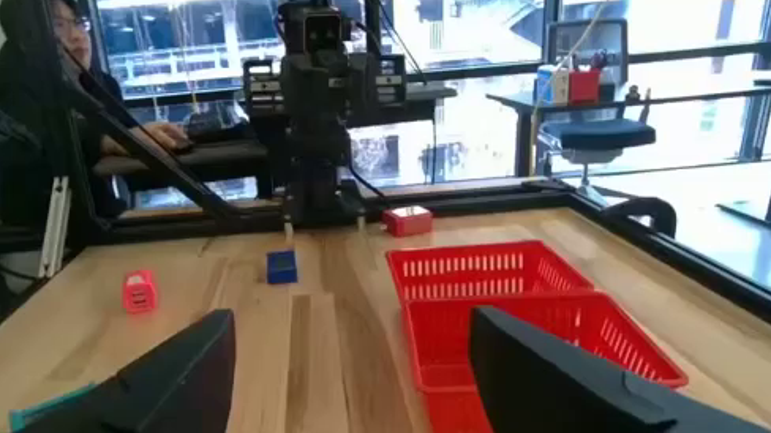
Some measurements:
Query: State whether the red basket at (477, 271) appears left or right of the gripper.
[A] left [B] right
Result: [B] right
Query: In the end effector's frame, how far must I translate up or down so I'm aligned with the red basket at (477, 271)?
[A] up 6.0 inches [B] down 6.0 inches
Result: [B] down 6.0 inches
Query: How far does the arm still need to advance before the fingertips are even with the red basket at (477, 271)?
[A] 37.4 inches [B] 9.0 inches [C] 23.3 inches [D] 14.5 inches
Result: [D] 14.5 inches
